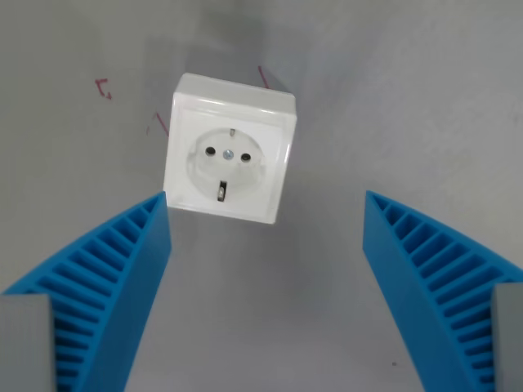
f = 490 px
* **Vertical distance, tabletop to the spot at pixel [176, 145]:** 5.0 cm
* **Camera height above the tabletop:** 28.1 cm
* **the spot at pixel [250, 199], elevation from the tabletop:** 4.9 cm
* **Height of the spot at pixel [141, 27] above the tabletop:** 0.0 cm
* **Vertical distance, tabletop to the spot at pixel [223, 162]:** 3.3 cm
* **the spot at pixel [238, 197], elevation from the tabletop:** 4.6 cm
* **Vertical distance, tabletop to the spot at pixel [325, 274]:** 0.0 cm
